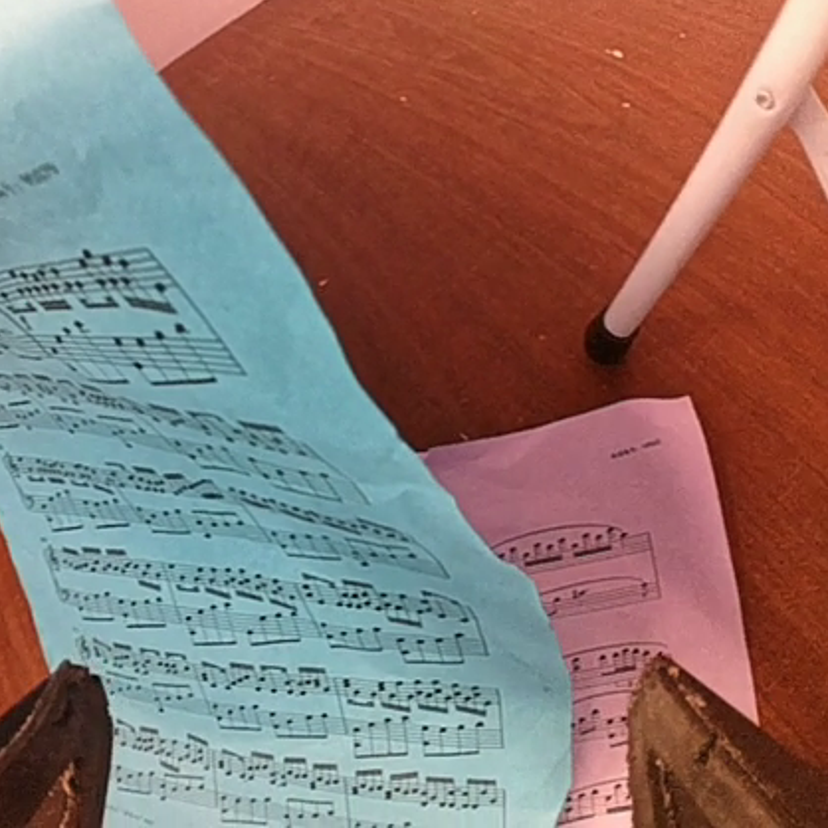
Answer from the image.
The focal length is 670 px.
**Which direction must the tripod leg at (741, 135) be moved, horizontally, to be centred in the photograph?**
Left.

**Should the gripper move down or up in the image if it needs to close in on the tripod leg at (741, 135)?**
Up.

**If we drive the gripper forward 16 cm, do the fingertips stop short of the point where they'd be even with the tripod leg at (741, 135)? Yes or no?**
No.

